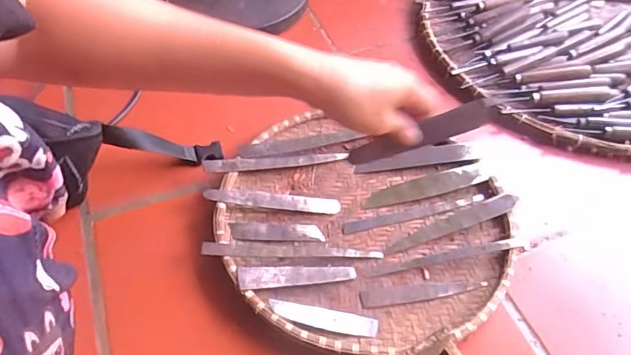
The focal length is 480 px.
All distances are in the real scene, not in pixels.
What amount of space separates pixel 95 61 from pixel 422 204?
0.401 meters

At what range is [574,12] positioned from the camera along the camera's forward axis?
0.824 m

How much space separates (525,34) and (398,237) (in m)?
0.429

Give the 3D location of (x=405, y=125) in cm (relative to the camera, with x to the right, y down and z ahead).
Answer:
(7.7, -4.4, 40.7)

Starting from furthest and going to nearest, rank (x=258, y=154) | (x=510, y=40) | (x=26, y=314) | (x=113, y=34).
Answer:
(x=510, y=40), (x=258, y=154), (x=113, y=34), (x=26, y=314)

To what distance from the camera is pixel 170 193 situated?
59.6 centimetres

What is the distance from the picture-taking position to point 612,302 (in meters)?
0.522

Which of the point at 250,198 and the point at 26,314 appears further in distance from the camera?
the point at 250,198

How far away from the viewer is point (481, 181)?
60.1 cm

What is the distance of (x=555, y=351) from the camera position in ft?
1.610

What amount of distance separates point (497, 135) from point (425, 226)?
19.4 cm

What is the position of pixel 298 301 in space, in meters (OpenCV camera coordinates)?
(-0.018, 0.128, 0.504)

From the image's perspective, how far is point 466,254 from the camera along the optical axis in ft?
1.789

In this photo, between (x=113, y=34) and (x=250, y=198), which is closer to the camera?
(x=113, y=34)

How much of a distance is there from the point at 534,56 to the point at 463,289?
411 millimetres

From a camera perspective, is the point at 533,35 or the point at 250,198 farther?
the point at 533,35

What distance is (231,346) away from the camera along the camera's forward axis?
19.39 inches

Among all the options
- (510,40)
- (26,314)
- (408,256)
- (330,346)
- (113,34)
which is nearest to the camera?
(26,314)

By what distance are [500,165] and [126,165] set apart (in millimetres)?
479

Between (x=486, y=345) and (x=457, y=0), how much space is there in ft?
1.956

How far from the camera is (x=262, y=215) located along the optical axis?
578 mm

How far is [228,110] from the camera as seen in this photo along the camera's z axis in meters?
0.657

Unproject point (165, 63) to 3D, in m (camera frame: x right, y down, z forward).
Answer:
(-0.102, -0.077, 0.327)
